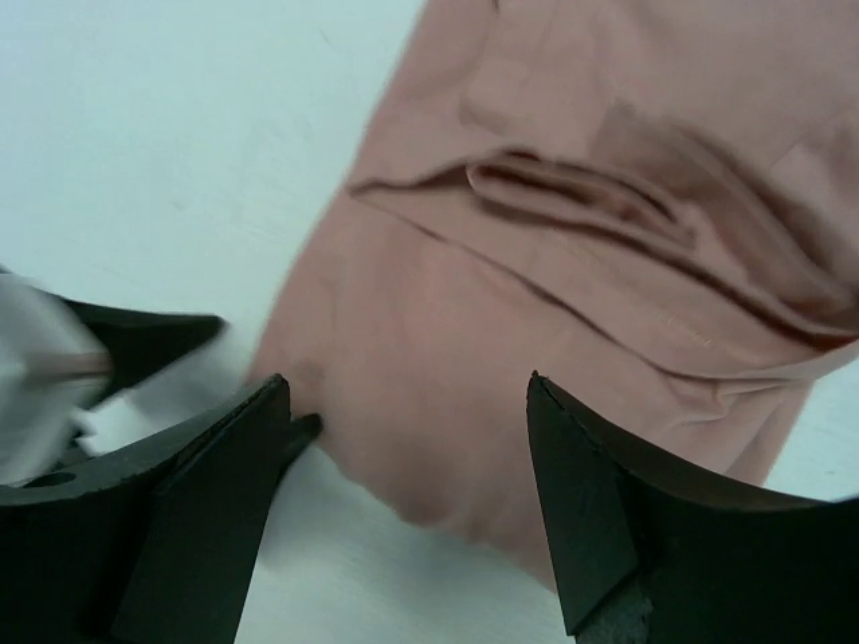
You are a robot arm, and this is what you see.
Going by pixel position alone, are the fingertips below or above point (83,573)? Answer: Above.
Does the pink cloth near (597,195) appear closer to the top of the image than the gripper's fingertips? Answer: Yes.
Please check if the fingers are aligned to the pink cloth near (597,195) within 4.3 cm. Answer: No.
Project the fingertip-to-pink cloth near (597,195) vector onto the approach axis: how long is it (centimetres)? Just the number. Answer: 11.6
